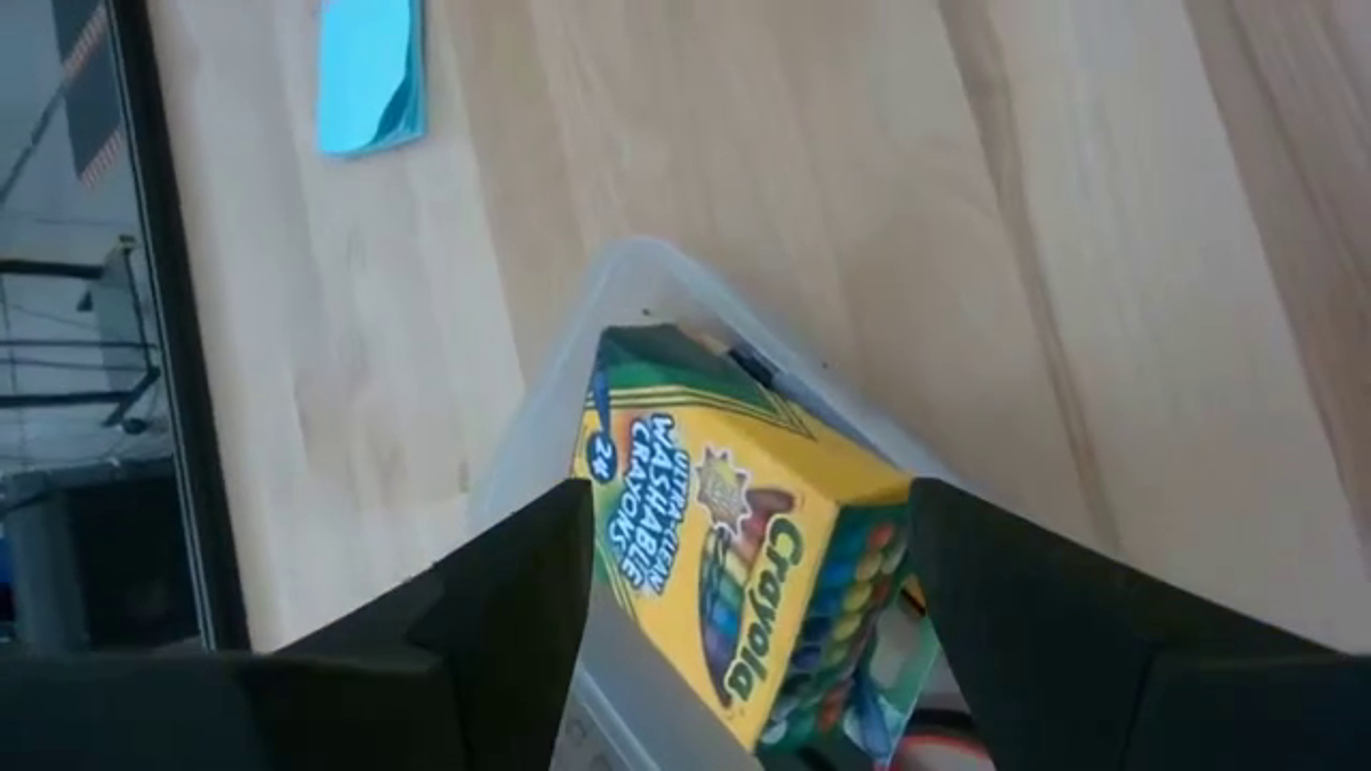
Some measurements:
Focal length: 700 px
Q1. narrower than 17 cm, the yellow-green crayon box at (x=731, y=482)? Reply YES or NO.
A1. YES

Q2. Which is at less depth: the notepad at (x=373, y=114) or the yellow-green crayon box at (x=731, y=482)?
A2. Should be the yellow-green crayon box.

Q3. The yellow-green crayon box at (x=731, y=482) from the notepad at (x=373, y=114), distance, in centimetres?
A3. 27 cm or so.

